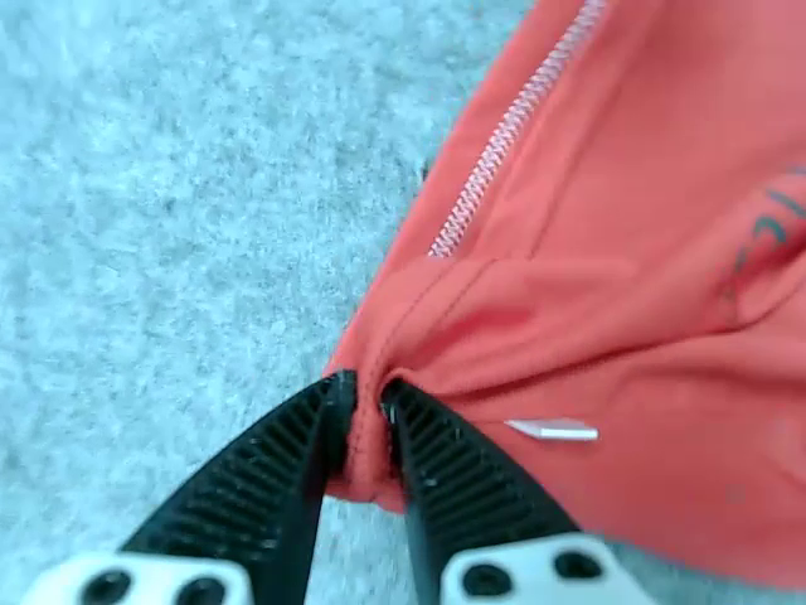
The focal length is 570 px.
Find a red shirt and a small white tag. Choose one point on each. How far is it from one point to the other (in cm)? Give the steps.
Red shirt: at (605, 252), depth ~ 14.8 cm
Small white tag: at (554, 432), depth ~ 14.3 cm
Difference across the image ~ 4.7 cm
Depth difference = 14.8 - 14.3 = 0.5 cm
Distance = sqrt(difference across the image**2 + depth difference**2) = sqrt(4.7**2 + 0.5**2) = 4.7 cm
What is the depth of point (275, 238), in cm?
16.6
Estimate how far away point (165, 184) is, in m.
0.165
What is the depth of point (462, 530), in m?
0.084
